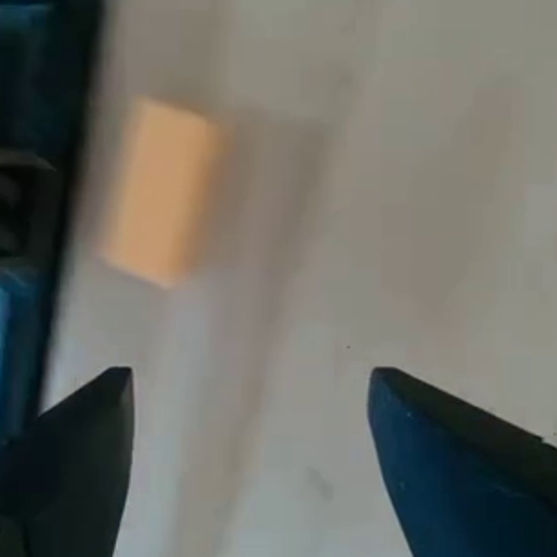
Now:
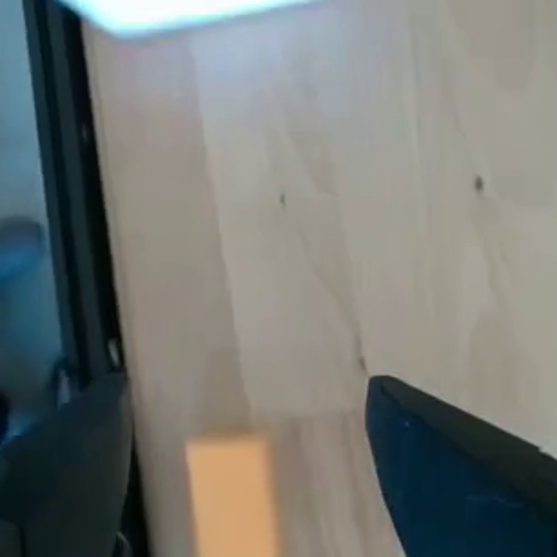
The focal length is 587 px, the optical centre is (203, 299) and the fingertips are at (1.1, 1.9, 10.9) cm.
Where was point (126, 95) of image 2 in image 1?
out of view
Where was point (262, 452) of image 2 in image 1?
[207, 134]
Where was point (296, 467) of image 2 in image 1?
[237, 163]
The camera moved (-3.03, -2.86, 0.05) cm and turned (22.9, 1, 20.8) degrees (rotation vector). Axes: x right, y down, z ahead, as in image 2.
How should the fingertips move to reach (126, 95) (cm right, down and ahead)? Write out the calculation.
In image 1: out of view, so can't triangulate
Depth ≈ 26.2 cm
Right of the camera = (x - centre x) * depth / focal length = (126 - 203) * 26.2 / 587 = -3.4 cm
Down from the camera = (y - centre y) * depth / focal length = (95 - 299) * 26.2 / 587 = -9.1 cm
From the fingertips = (right, down, depth) - fingertips = (-3.4, -9.1, 26.2) - (1.1, 1.9, 10.9) = (-4.5, -11.0, 15.3) cm
If I closed now, would that point be between the fingertips? no
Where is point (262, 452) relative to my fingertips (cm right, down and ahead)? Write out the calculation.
In image 1: (207, 134)
Lens distortion: small
With the camera's turn undone = (207, 134) rotated by (-22.9, -1, -20.8) degrees = (182, 379)
Parallax in x = 182 - 262 = -80 px
Pixels from centre = 182 - 203 = -21 px
Depth = (focal length * move right - pixels from centre * move ahead) / parallax = (587 * (-3.03) - (-21) * 0.05) / (-80) = (-1778.61 - (-1.05)) / (-80) = -1777.56 / (-80) = 22.2 cm
Right of the camera = (x - centre x) * depth / focal length = (262 - 203) * 22.2 / 587 = 2.2 cm
Down from the camera = (y - centre y) * depth / focal length = (452 - 299) * 22.2 / 587 = 5.8 cm
From the fingertips = (right, down, depth) - fingertips = (2.2, 5.8, 22.2) - (1.1, 1.9, 10.9) = (1.1, 3.9, 11.3) cm
If I closed now, would that point be between the fingertips? no
